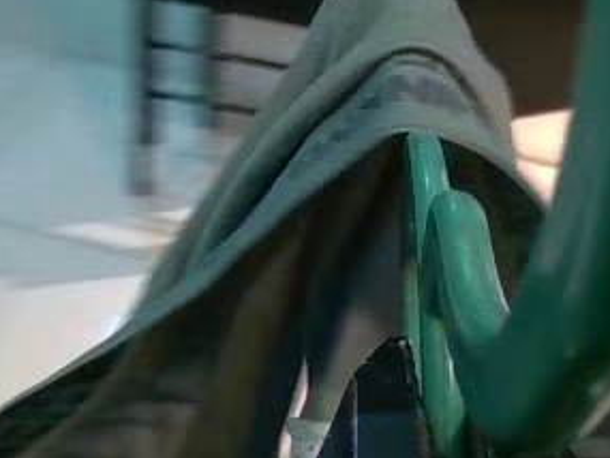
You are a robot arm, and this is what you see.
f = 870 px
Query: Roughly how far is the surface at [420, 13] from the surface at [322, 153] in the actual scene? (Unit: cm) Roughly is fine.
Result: 4
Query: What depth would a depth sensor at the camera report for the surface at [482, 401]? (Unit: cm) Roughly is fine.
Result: 7
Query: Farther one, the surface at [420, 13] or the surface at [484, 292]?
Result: surface at [420, 13]
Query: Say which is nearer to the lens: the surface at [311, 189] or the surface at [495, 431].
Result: surface at [495, 431]
